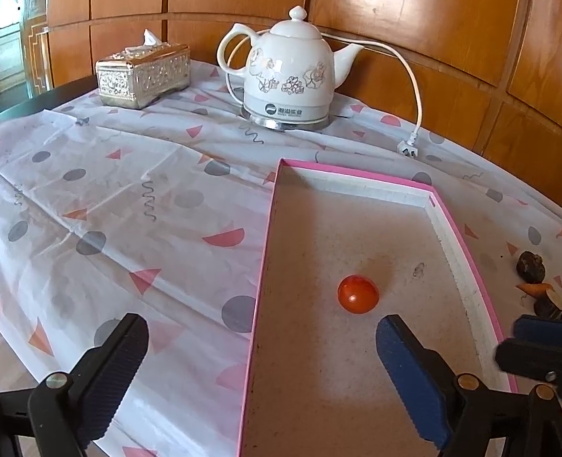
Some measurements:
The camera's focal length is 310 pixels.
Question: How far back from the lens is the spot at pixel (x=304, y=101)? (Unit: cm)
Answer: about 43.7cm

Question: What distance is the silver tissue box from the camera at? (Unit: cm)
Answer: about 46.3cm

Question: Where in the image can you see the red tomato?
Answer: (x=357, y=292)

